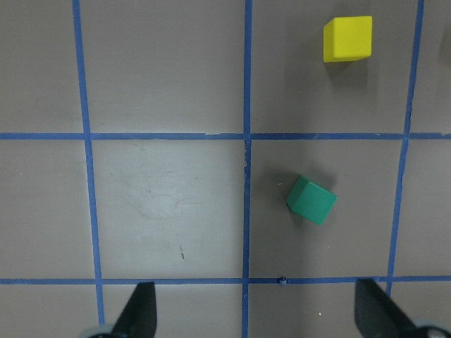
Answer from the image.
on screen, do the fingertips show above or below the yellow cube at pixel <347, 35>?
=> Below.
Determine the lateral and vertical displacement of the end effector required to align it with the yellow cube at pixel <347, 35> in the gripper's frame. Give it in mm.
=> 139 mm right; 200 mm up.
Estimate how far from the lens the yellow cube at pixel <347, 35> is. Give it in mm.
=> 418 mm.
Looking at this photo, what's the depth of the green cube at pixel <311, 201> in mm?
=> 458 mm.
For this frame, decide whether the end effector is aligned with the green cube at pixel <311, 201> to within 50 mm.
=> No.
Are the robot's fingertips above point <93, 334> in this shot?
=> Yes.
